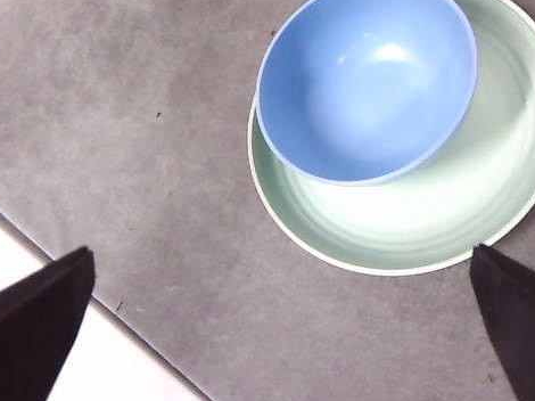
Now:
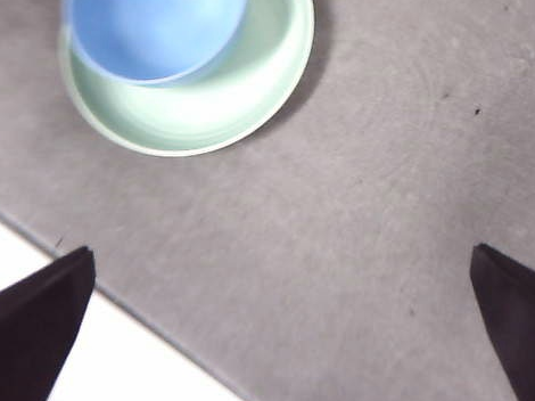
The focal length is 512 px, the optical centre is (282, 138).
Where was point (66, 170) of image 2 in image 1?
[127, 231]
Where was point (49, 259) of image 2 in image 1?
[112, 322]
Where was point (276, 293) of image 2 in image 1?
[329, 355]
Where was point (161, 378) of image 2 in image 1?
out of view
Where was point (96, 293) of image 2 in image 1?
[153, 357]
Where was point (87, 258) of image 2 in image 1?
on the gripper
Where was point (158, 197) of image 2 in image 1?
[208, 252]
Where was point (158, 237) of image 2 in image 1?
[209, 295]
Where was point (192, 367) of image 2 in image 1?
out of view
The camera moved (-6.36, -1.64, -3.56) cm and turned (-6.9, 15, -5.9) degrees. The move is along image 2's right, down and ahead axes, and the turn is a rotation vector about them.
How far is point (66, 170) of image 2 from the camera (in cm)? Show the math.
Same point in image 1: (127, 231)
Lens distortion: small
Without the rotation = (127, 231) rotated by (6.9, -15, 5.9) degrees = (-39, 150)
Disparity in x = -39 − 66 = -105 px
Pixels from centre = -39 − 282 = -321 px
Depth = (focal length × move right − pixels from centre × move ahead) / disparity = (512 × (-6.36) − (-321) × (-3.56)) / (-105) = (-3256.32 − 1142.76) / (-105) = -4399.08 / (-105) = 41.9 cm
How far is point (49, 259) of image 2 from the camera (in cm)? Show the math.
Same point in image 1: (112, 322)
Lens distortion: small
Without the rotation = (112, 322) rotated by (6.9, -15, 5.9) degrees = (-63, 248)
Disparity in x = -63 − 49 = -112 px
Pixels from centre = -63 − 282 = -345 px
Depth = (focal length × move right − pixels from centre × move ahead) / disparity = (512 × (-6.36) − (-345) × (-3.56)) / (-112) = (-3256.32 − 1228.2) / (-112) = -4484.52 / (-112) = 40.0 cm
